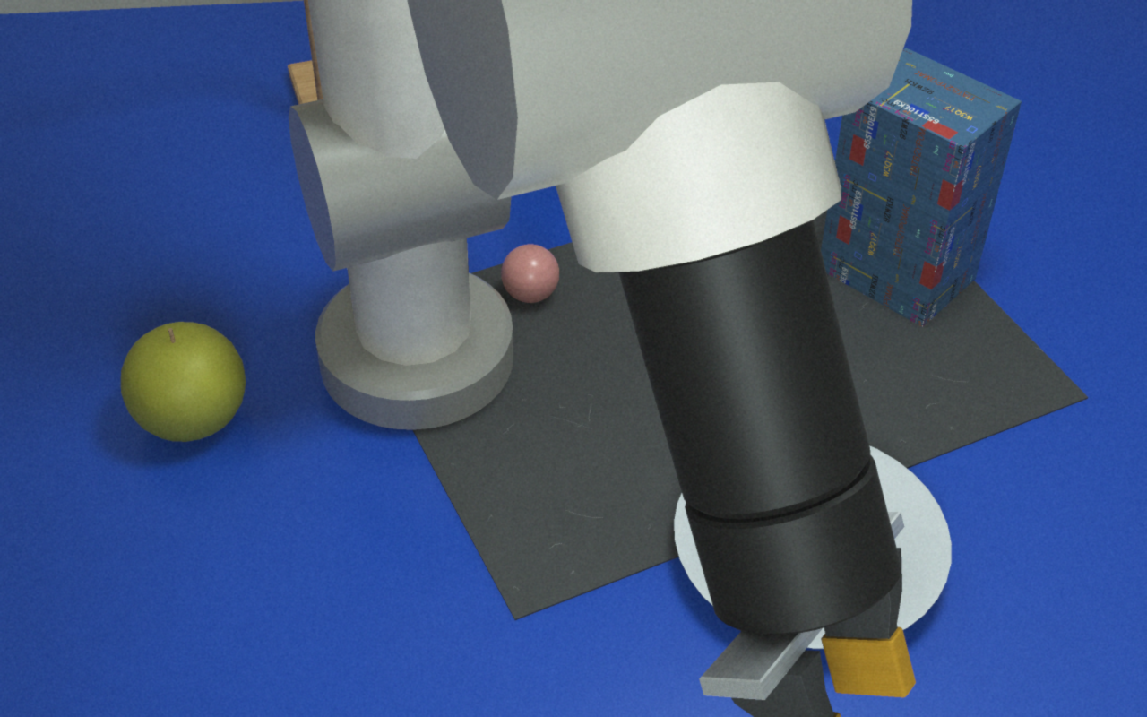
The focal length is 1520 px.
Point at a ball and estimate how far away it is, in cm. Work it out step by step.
Position in the image: (530, 273)
Endpoints: (501, 273), (558, 273)
Size in pixels = 558 - 501 = 57 px
True size ~ 3.9 cm
Distance from the camera = focal length * true size / size in pixels = 1520 * 3.9 / 57 = 104.0 cm
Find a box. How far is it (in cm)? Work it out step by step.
Position in the image: (918, 187)
Endpoints: (881, 303), (943, 64)
Size in pixels = sqrt((943 - 881)**2 + (303 - 64)**2) = 247 px
True size ~ 16.5 cm
Distance from the camera = focal length * true size / size in pixels = 1520 * 16.5 / 247 = 101.5 cm
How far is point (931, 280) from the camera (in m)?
1.00
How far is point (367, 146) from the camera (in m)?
0.84
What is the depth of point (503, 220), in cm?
88.9
